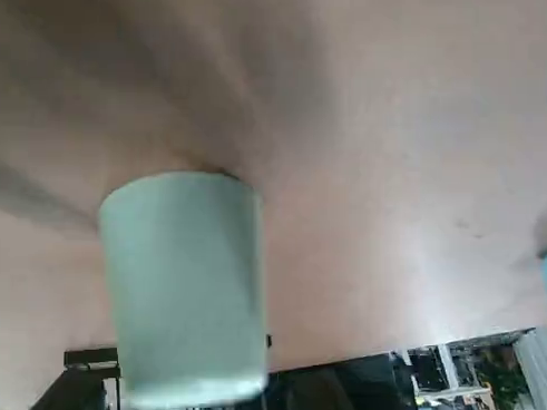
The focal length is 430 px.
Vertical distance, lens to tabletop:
3.8 in
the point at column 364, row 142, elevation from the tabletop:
0.0 in
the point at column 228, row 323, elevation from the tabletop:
2.4 in
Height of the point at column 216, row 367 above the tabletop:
3.0 in
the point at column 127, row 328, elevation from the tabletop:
2.2 in
